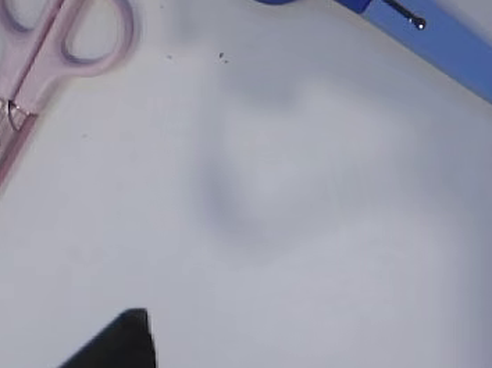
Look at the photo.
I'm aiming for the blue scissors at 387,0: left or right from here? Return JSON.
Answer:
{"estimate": "right"}
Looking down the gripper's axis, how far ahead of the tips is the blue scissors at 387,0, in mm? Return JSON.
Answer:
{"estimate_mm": 139}
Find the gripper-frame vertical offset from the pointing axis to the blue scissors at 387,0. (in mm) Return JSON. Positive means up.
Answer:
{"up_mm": 33}
